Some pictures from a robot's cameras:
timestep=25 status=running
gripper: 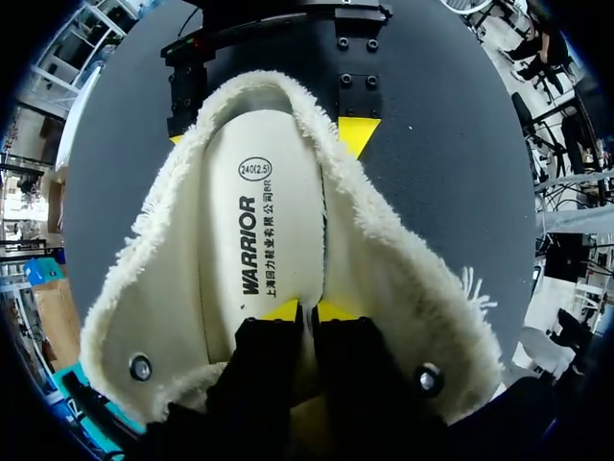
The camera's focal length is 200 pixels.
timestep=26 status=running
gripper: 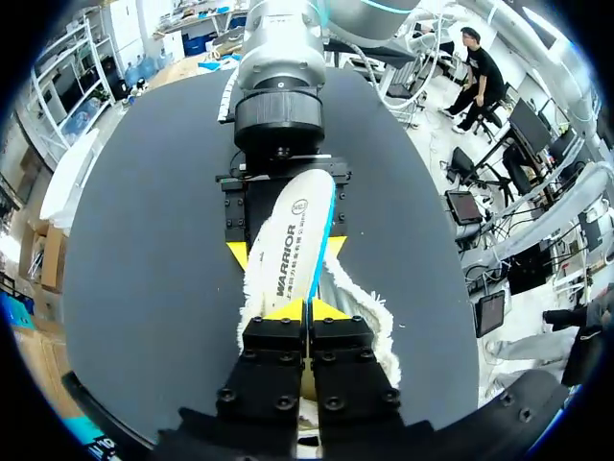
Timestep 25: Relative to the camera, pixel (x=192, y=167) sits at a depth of 8 centimetres.
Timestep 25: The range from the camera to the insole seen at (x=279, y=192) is 9 centimetres.
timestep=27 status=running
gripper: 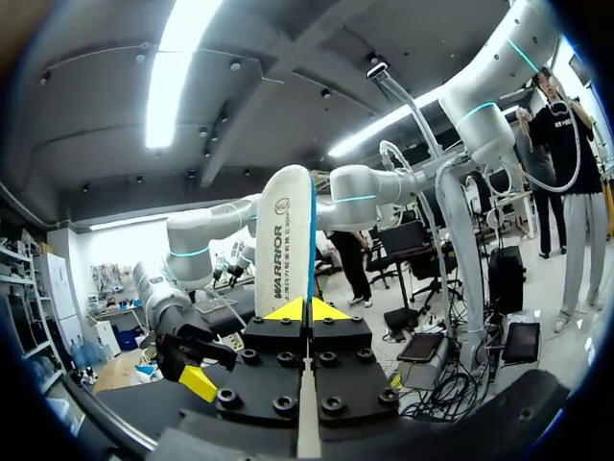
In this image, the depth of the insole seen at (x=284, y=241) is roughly 14 centimetres.
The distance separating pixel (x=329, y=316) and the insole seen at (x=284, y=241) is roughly 6 centimetres.
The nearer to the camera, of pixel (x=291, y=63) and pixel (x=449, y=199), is pixel (x=449, y=199).
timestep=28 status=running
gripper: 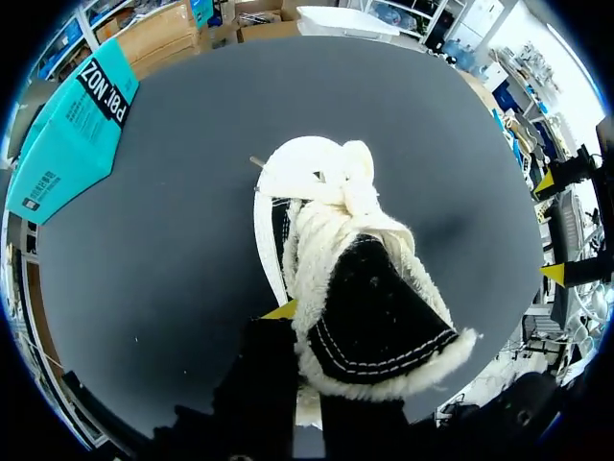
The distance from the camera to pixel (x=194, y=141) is 20 centimetres.
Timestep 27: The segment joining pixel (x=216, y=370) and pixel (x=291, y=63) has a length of 275 centimetres.
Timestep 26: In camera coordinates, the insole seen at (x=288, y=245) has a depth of 14 centimetres.
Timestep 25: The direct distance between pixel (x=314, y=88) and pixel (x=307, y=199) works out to 9 centimetres.
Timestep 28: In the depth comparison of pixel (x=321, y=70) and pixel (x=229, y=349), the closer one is pixel (x=229, y=349).
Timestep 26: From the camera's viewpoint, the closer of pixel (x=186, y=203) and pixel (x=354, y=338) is pixel (x=354, y=338).
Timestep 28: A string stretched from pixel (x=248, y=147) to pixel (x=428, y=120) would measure 27 centimetres.
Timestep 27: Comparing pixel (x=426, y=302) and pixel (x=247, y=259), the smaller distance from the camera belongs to pixel (x=247, y=259).
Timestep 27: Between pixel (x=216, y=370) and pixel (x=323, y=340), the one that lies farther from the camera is pixel (x=216, y=370).
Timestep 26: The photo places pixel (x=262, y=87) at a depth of 16 centimetres.
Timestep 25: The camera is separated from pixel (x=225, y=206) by 9 centimetres.
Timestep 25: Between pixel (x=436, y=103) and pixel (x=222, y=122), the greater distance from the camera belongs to pixel (x=436, y=103).
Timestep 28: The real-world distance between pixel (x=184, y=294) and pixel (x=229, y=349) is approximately 7 centimetres.
